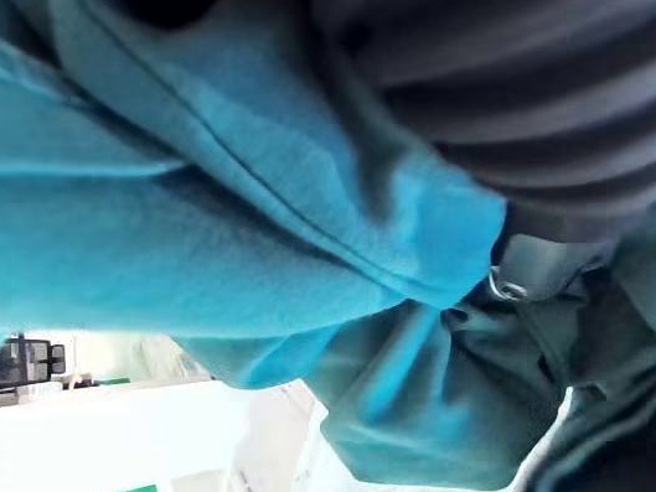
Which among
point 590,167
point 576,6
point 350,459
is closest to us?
point 576,6

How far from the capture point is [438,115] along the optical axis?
0.072m

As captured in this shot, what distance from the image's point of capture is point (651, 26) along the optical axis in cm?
5.4

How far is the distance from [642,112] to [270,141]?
2.49 inches

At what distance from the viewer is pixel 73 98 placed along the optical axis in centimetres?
5.5

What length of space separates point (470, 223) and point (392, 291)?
0.076 ft

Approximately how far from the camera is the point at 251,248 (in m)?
0.065

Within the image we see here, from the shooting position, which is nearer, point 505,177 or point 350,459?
point 505,177

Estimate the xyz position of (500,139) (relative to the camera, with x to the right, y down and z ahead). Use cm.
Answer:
(3.4, -2.1, 7.4)

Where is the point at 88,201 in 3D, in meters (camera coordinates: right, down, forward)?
(-0.033, -0.006, 0.054)

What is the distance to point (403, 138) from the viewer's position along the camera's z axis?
0.071 m

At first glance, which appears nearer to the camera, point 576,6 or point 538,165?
point 576,6

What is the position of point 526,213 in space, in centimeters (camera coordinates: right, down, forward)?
(4.5, -0.7, 8.5)

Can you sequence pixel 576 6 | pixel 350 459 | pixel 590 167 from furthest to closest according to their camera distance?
pixel 350 459 → pixel 590 167 → pixel 576 6

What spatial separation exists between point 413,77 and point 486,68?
0.013m

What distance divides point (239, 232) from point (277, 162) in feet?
0.043

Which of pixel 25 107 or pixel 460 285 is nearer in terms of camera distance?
pixel 25 107

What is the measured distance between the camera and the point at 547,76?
65 millimetres

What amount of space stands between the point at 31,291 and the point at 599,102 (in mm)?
95

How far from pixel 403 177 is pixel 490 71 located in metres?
0.023

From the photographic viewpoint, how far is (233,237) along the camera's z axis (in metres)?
0.064

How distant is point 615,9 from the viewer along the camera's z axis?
51mm

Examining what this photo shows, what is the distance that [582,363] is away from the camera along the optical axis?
12.1 centimetres
